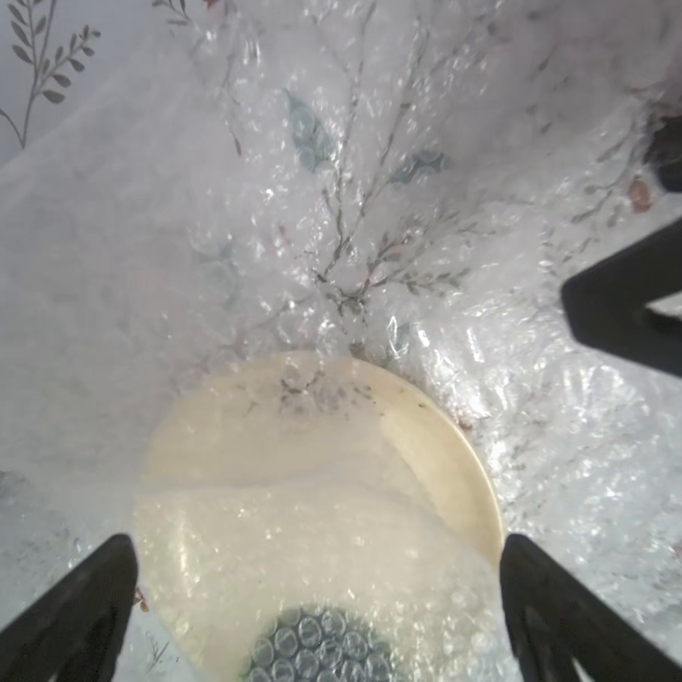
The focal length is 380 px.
<question>how far till the fingertips are even with the cream plate located at [325, 448]</question>
<answer>64mm</answer>
